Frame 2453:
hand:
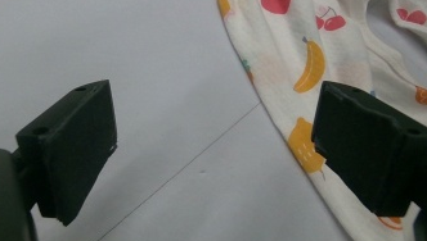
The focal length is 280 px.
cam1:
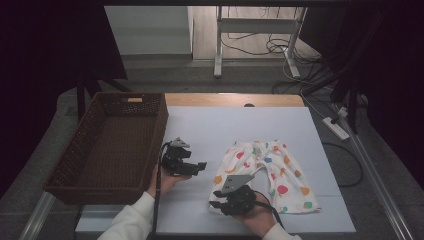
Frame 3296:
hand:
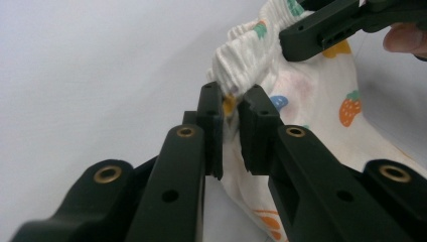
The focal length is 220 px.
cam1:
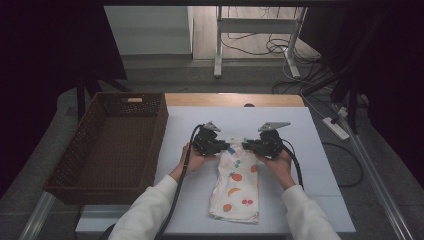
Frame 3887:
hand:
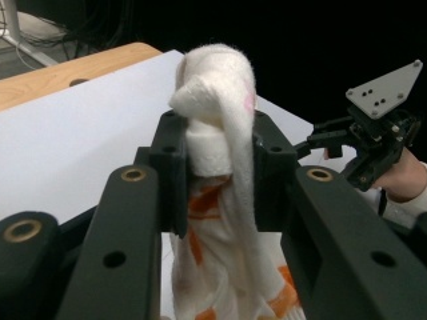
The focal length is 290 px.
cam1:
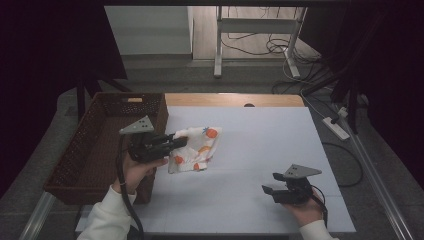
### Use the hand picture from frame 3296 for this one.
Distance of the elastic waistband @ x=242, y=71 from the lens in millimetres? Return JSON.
{"answer_mm": 95}

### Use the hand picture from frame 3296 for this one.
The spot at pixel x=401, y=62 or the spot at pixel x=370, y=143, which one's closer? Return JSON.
{"answer": "spot at pixel x=370, y=143"}

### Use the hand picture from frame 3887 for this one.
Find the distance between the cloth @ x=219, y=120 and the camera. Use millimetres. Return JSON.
{"answer_mm": 93}

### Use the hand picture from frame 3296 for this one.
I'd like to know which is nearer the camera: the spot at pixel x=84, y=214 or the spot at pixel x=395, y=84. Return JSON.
{"answer": "spot at pixel x=84, y=214"}

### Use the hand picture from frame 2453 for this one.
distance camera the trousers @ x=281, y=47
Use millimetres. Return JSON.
{"answer_mm": 206}

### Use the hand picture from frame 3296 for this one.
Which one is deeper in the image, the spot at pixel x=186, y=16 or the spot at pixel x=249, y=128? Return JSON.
{"answer": "spot at pixel x=186, y=16"}

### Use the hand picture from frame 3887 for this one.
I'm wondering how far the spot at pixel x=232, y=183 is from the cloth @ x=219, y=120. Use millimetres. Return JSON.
{"answer_mm": 21}

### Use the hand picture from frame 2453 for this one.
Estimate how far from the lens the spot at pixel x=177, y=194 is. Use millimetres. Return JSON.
{"answer_mm": 136}

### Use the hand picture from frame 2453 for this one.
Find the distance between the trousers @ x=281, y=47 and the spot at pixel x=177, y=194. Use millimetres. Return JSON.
{"answer_mm": 131}

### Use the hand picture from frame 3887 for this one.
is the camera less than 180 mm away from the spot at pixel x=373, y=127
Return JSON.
{"answer": false}

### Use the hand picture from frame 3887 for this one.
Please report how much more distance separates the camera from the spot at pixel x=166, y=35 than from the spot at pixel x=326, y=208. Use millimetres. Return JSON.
{"answer_mm": 1341}

